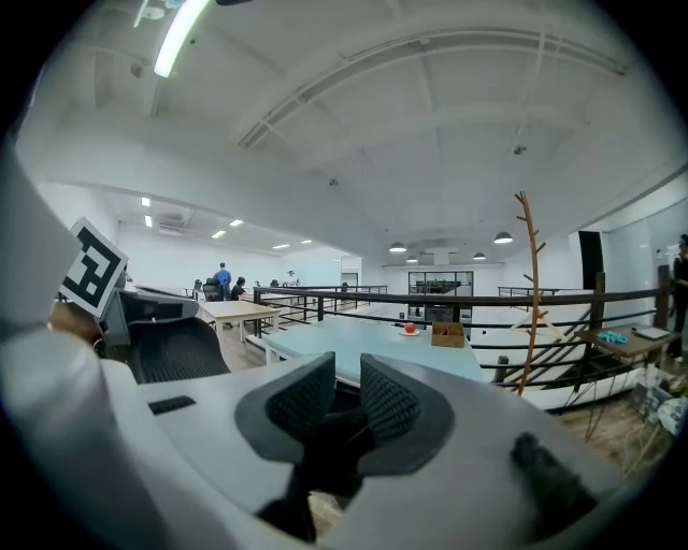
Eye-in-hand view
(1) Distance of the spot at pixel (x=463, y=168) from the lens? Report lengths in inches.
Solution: 112.6 inches
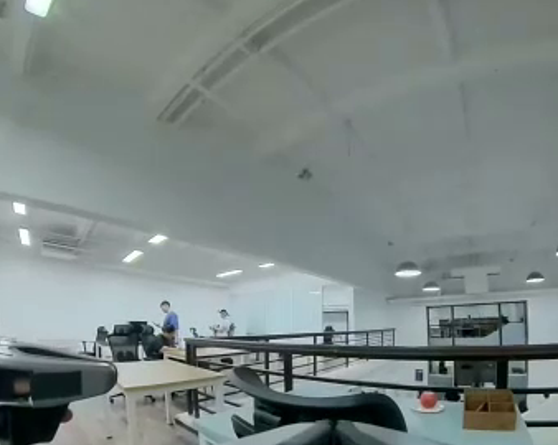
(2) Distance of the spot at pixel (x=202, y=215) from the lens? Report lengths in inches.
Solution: 133.2 inches
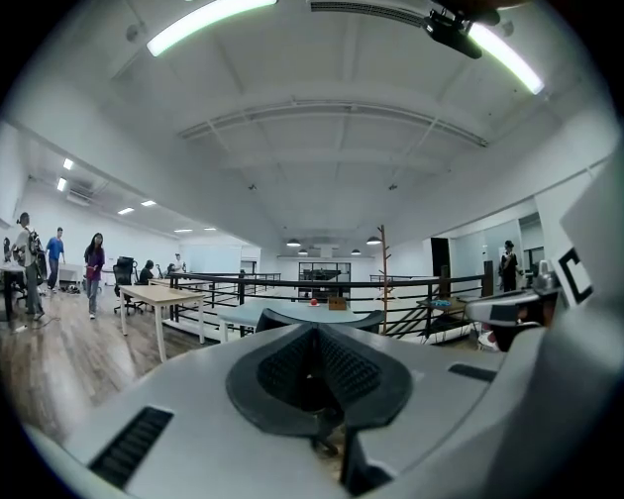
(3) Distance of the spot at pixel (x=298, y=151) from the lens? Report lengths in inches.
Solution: 119.8 inches
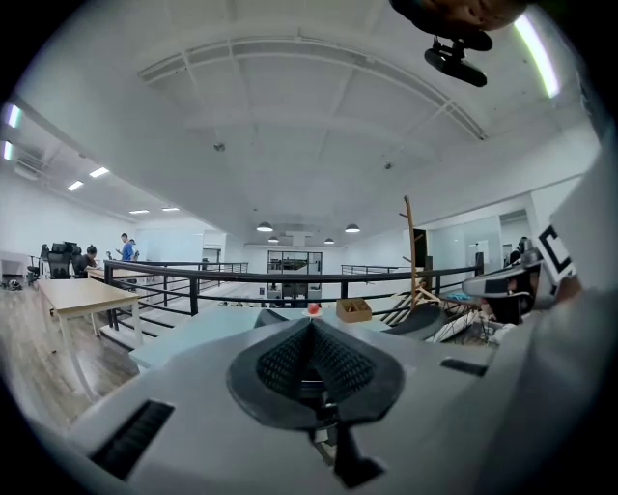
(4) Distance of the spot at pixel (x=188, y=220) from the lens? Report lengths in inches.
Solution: 204.9 inches
